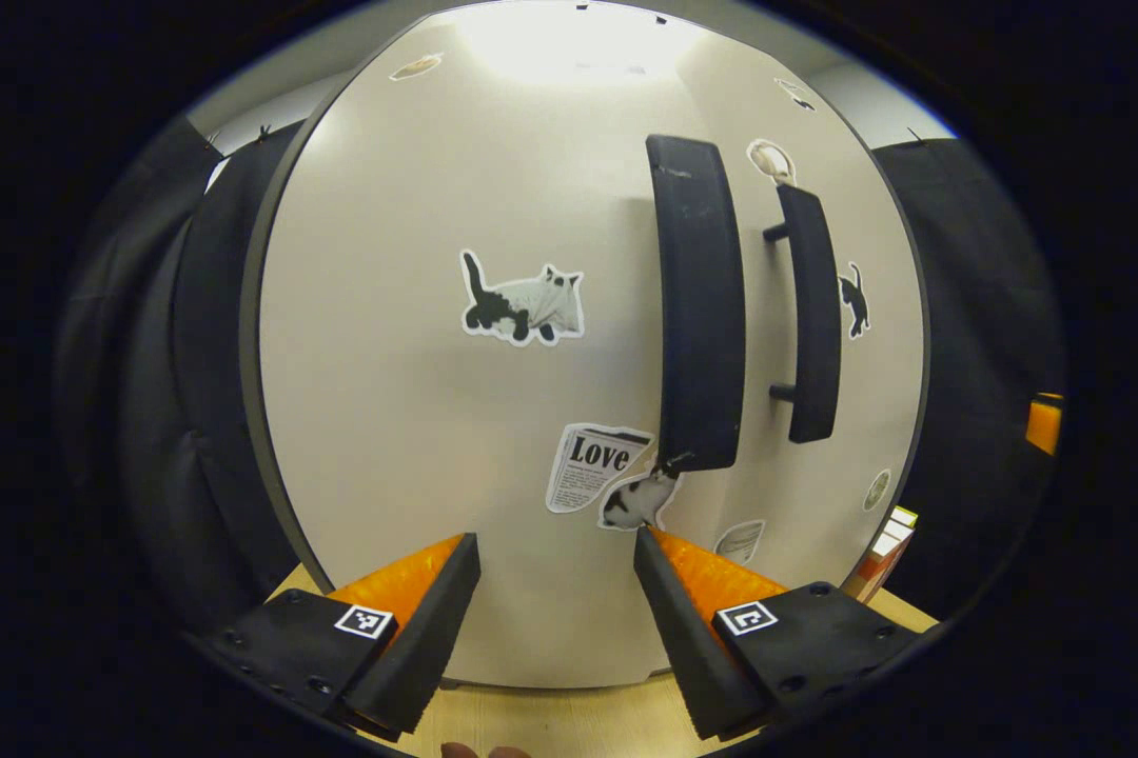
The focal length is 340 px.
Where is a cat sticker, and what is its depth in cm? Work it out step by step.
Position in the image: (523, 302)
Opposite edges: (467, 294), (583, 314)
Apparent size = √((583 − 467)² + (314 − 294)²) = 118 px
True size ≈ 5.3 cm
Distance = focal length × true size ÷ apparent size = 340 × 5.3 ÷ 118 = 15.3 cm
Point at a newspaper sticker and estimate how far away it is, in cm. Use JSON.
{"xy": [589, 465], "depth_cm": 15.5}
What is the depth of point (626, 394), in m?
0.152
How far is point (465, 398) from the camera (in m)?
0.149
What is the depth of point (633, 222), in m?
0.140
